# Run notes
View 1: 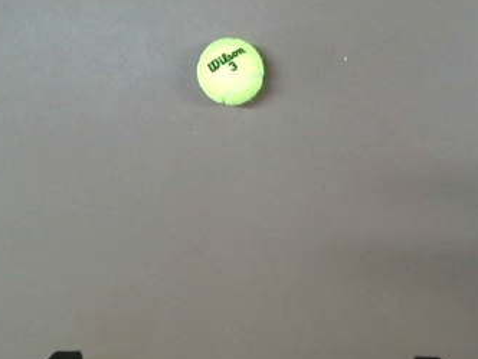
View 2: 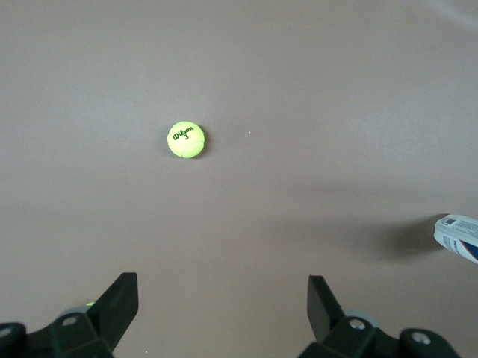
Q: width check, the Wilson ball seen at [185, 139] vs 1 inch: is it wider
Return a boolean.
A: True
